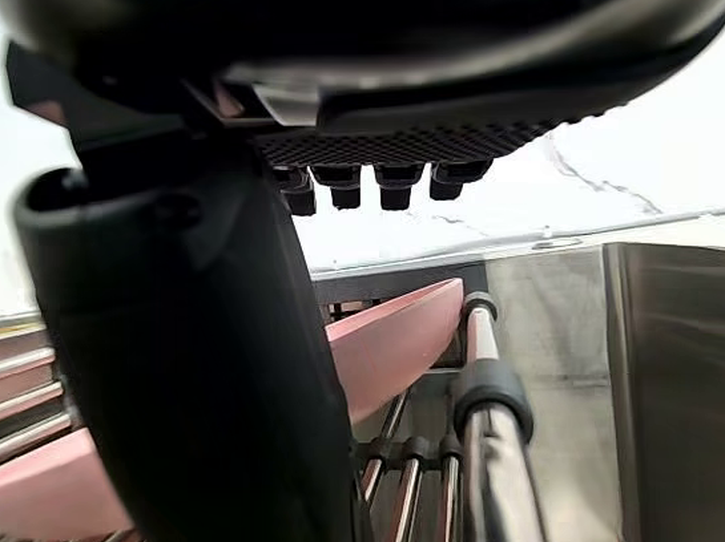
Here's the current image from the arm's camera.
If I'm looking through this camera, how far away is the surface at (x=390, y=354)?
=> About 14.0 centimetres
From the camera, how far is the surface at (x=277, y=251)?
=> About 6.1 centimetres
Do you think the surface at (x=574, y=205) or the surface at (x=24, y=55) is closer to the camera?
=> The surface at (x=24, y=55)
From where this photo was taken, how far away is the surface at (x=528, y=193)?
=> About 37.3 centimetres
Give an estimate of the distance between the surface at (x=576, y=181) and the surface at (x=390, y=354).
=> About 30.9 centimetres
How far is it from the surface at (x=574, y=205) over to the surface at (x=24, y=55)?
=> About 39.5 centimetres
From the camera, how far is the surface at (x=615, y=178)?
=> About 35.5 centimetres
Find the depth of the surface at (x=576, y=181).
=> About 36.3 centimetres
